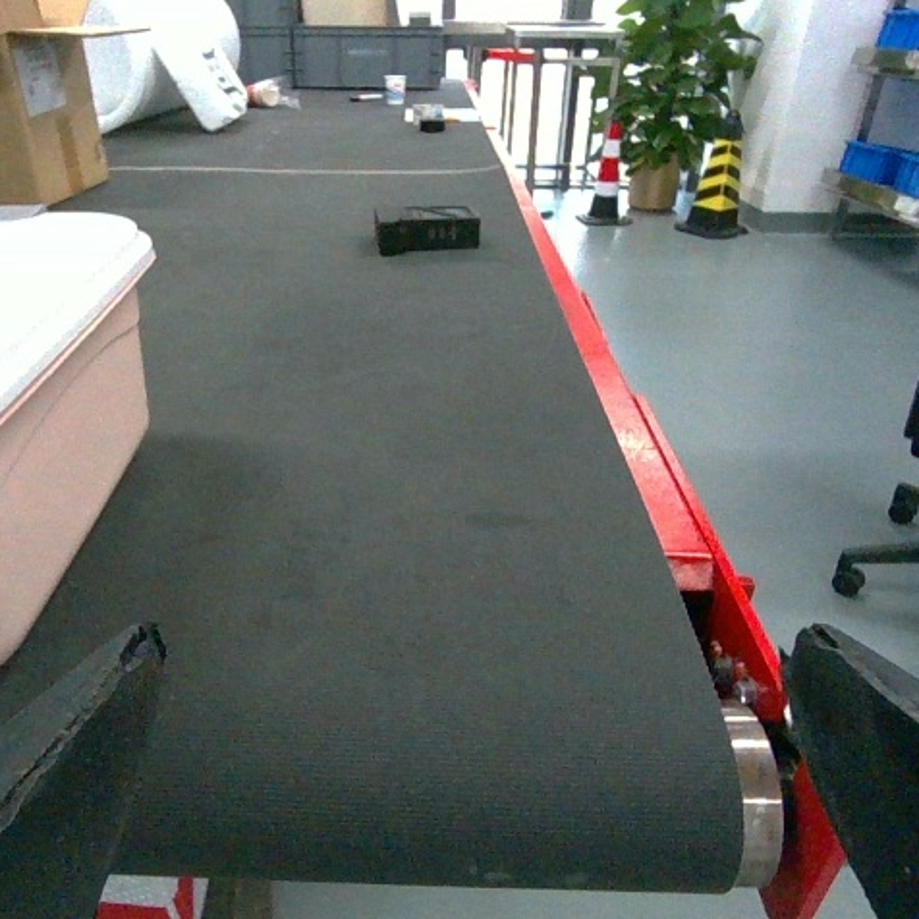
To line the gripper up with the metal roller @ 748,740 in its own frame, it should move 6.0 in to the right and 8.6 in down.
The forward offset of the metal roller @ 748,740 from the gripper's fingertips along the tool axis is 6.9 in.
